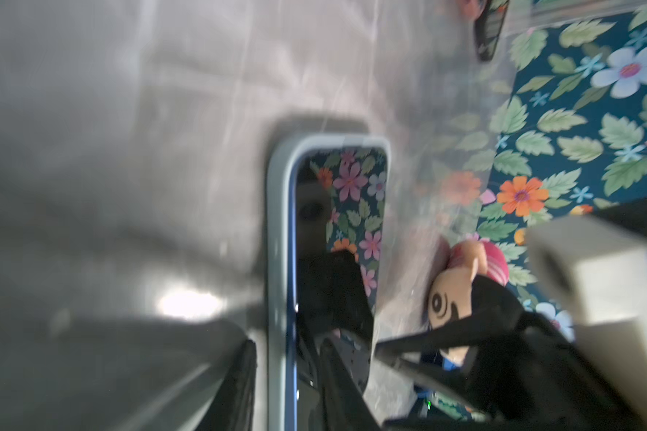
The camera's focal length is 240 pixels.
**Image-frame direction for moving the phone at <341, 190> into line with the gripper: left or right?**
left

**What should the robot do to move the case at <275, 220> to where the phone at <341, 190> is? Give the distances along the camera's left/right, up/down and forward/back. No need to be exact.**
0.03 m to the right, 0.01 m up, 0.02 m forward

